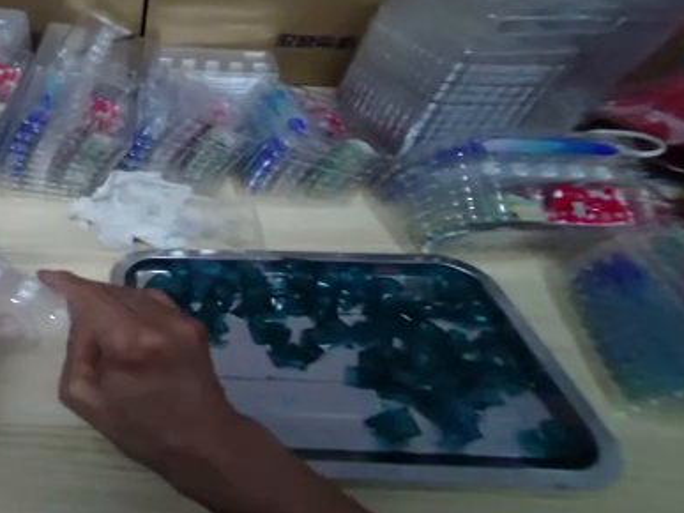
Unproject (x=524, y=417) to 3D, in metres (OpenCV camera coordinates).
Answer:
(0.103, 0.133, 0.522)

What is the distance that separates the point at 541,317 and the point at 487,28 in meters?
0.310

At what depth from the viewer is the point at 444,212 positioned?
55.8 cm

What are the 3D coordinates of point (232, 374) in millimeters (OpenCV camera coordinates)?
(-79, 116, 467)

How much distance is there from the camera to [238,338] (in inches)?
19.06

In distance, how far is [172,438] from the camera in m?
0.287

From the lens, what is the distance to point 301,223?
1.937 ft

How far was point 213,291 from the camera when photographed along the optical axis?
1.622 feet

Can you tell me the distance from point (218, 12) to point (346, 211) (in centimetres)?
34.6

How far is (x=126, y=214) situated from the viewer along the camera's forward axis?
1.597ft

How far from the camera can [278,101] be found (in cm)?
58.3

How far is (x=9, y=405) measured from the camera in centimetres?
39.6

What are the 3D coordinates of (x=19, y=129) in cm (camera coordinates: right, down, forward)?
(-25.5, -13.2, 42.4)

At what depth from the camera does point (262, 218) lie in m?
0.578
